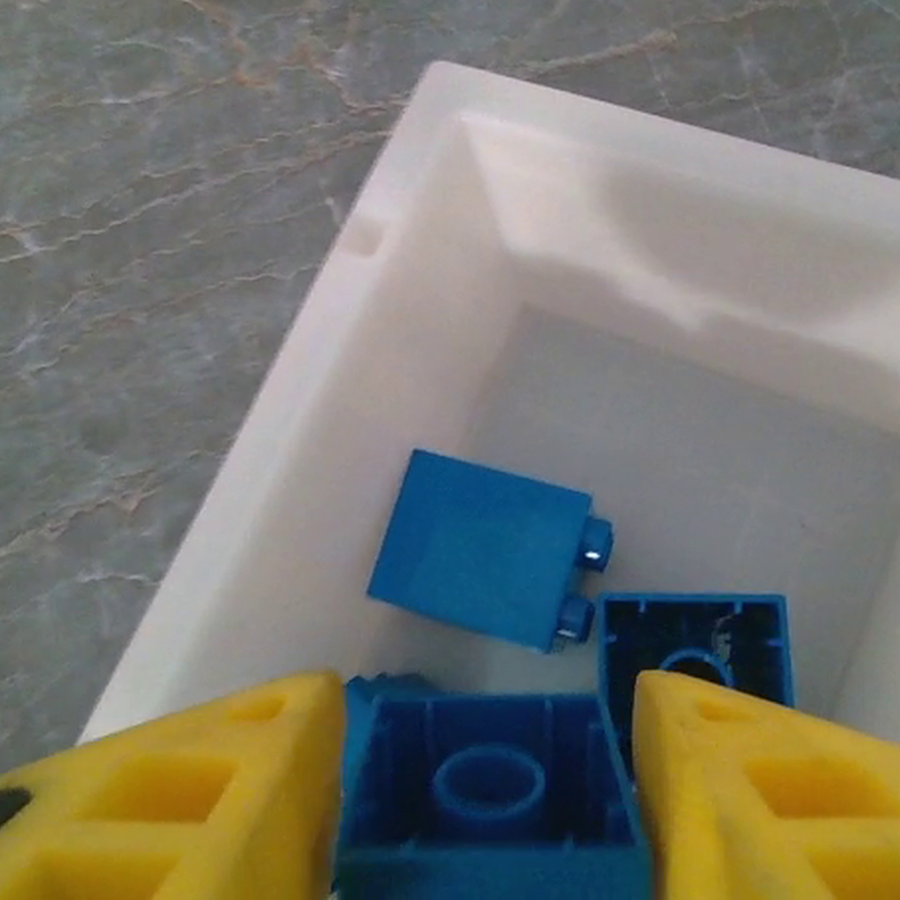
the blue lego located at (x=488, y=548) to the blue brick located at (x=722, y=637) dist = 4.6 cm.
true width of the blue lego located at (x=488, y=548) = 3.8 cm.
viewer distance to the blue lego located at (x=488, y=548) = 15.1 cm.
the blue brick located at (x=722, y=637) z-depth = 13.2 cm.
